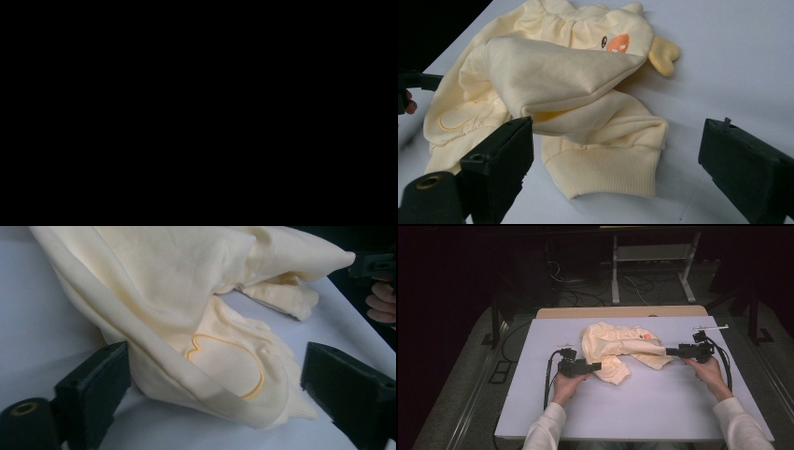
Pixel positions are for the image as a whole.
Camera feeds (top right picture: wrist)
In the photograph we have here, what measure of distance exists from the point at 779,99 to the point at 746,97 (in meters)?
0.02

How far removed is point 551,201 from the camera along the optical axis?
6.66 inches

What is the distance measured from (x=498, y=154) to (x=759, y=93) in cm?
16.9

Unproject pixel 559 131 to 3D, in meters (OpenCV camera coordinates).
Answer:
(-0.018, 0.010, 0.103)

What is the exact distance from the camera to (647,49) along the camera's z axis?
0.17 m

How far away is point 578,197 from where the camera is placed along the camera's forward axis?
0.16m

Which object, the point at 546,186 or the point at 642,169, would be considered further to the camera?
the point at 546,186

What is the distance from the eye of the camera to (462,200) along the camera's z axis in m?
0.06

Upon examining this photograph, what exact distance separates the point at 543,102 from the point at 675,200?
4.12 inches

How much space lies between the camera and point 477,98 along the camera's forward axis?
266mm

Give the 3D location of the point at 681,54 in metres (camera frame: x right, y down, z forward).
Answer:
(0.080, -0.053, 0.191)

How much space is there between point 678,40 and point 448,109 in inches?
11.55

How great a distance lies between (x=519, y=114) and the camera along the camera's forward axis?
0.313 ft

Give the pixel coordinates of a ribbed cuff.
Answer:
[609, 172]

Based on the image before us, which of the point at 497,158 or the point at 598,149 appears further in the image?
the point at 598,149

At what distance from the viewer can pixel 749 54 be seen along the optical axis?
163mm

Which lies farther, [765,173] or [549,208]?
[549,208]

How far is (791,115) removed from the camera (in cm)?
12.9
